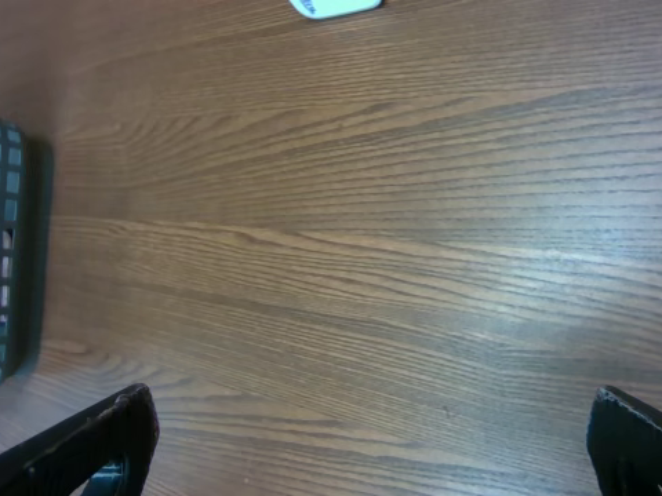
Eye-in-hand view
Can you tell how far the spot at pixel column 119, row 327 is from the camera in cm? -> 55.7 centimeters
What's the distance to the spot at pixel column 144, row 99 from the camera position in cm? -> 56.7 centimeters
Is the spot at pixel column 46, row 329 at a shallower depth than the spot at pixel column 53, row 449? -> no
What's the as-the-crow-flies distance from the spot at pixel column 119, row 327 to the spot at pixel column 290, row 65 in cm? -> 36.5 centimeters
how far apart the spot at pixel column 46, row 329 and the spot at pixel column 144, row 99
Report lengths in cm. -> 33.8 centimeters
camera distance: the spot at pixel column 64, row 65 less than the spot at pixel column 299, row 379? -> no
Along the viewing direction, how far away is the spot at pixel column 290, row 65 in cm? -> 45.3 centimeters
